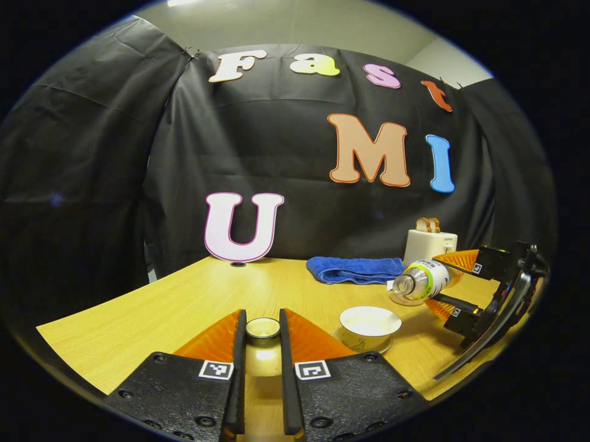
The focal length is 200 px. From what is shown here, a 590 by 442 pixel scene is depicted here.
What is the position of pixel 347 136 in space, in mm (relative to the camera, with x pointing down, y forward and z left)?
(-365, 679, -214)

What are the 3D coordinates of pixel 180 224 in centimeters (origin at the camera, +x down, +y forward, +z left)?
(1.6, 65.3, 43.0)

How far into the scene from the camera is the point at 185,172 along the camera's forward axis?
0.674m

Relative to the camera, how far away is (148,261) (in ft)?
2.087

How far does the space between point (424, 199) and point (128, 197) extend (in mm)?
1152

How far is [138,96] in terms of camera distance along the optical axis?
1.329 ft

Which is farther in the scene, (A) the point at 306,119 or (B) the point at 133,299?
(A) the point at 306,119

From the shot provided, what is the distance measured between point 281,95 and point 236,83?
0.797 ft

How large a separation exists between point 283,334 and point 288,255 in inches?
25.94

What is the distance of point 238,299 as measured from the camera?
352mm

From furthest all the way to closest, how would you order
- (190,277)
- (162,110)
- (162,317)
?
(162,110), (190,277), (162,317)

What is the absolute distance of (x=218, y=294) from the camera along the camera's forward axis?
0.358 m

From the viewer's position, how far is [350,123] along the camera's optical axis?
67.6cm

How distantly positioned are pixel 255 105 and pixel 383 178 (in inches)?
24.77

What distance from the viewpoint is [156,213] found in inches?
23.80

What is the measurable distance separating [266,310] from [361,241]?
0.527 metres

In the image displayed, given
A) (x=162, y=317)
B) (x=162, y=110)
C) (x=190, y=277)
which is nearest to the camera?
(x=162, y=317)

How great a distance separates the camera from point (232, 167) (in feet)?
2.437

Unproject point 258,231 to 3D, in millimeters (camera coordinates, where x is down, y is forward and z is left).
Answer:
(45, 708, 133)

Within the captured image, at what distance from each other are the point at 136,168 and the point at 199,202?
11.90 inches

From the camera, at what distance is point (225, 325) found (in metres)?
0.104

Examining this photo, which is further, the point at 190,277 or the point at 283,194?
the point at 283,194
